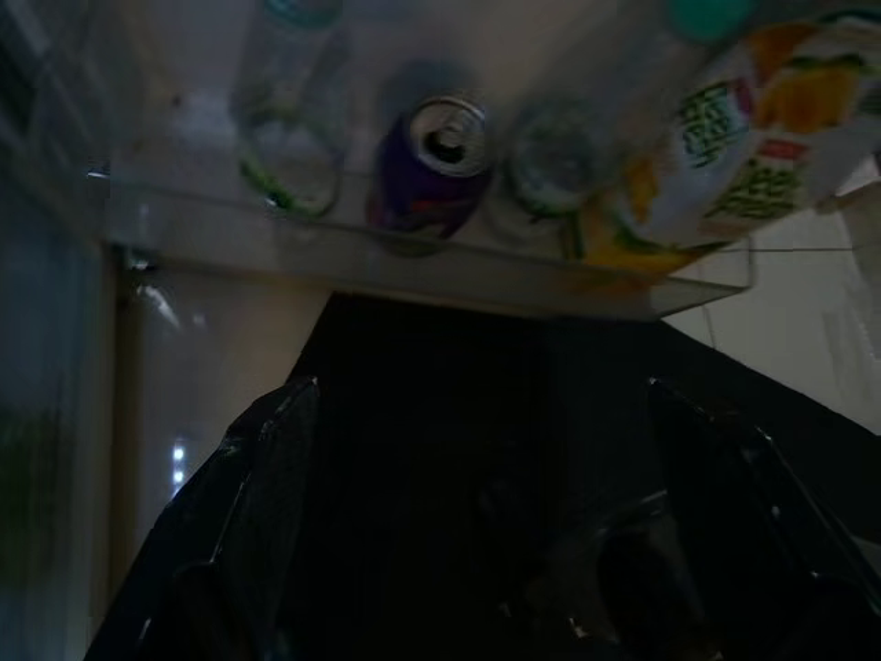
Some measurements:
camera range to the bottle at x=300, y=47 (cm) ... 25.4
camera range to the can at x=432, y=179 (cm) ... 29.4
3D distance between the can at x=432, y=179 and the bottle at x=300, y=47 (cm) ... 8.9
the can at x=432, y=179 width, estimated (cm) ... 6.5
